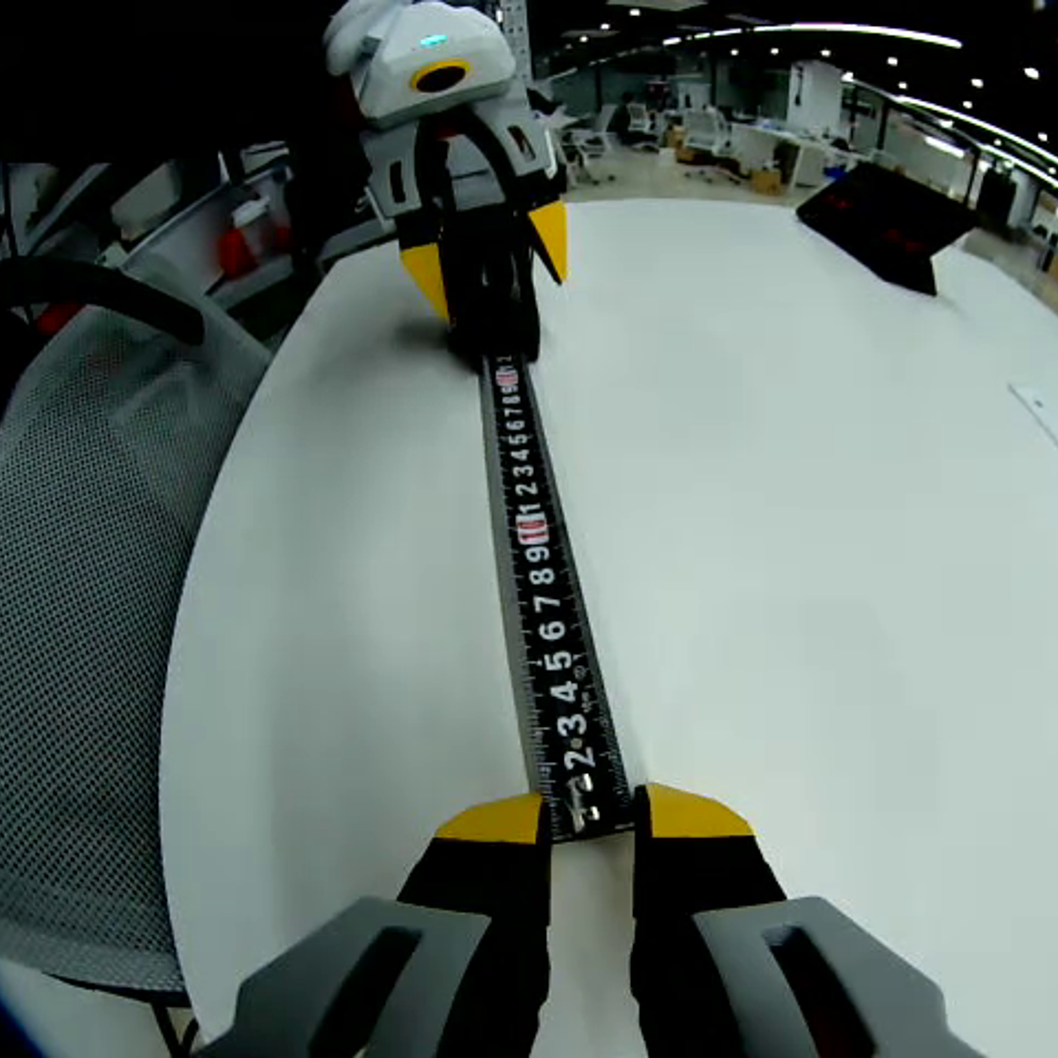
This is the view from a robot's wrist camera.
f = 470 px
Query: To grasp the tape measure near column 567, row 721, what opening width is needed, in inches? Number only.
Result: 1.0
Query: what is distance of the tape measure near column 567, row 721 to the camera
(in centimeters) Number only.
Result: 12.5
